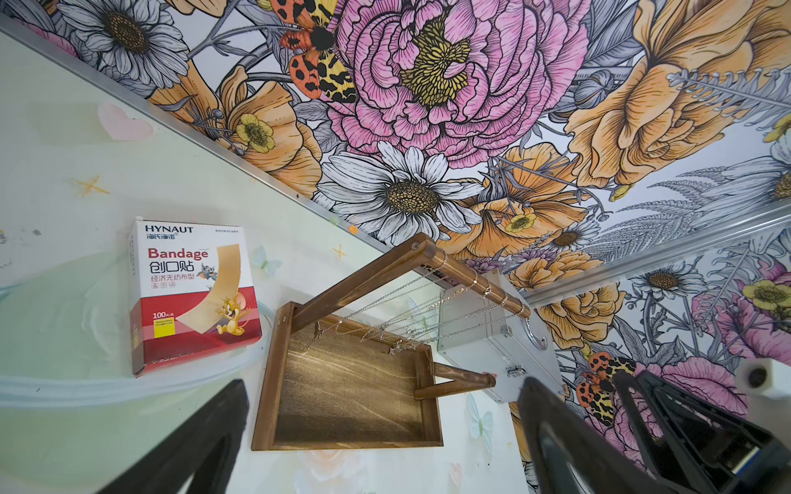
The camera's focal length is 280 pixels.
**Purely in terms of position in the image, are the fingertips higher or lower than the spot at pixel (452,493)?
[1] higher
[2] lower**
1

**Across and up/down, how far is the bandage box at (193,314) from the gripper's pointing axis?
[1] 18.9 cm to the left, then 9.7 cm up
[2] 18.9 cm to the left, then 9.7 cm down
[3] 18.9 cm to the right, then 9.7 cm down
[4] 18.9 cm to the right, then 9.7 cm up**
2

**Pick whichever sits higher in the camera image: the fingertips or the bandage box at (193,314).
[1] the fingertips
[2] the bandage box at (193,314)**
2

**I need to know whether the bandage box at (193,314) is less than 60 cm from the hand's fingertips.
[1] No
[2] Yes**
2

